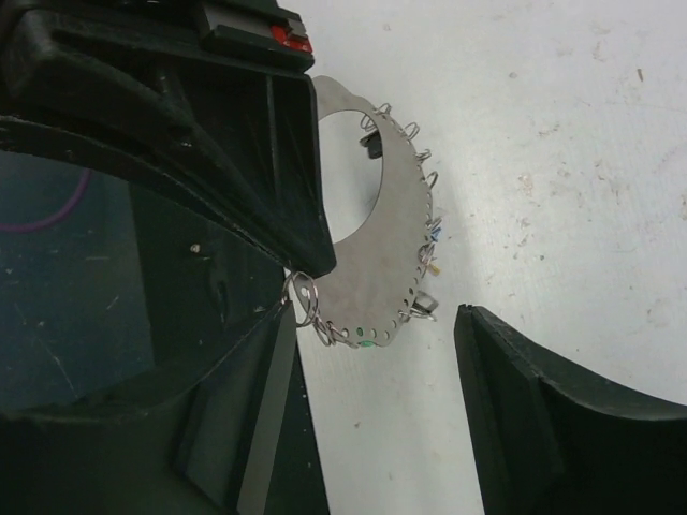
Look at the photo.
[INFO] TCP advance needed to reach the silver plate at (368, 290) (centimeters): 5.0
[INFO] lateral gap from the fingertips to the silver plate at (368, 290) (centimeters; use signs: + is right): -0.4
